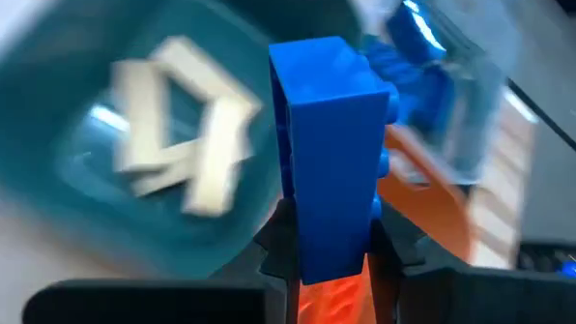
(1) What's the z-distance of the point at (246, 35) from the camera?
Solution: 26.2 cm
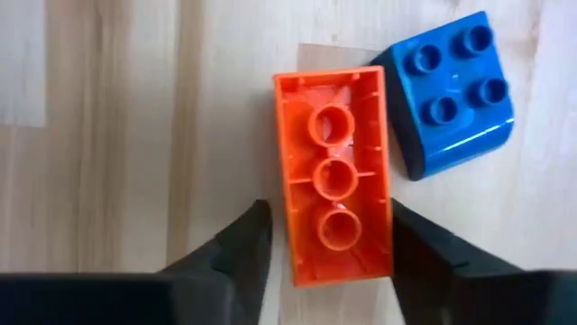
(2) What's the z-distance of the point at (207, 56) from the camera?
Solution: 10.0 cm
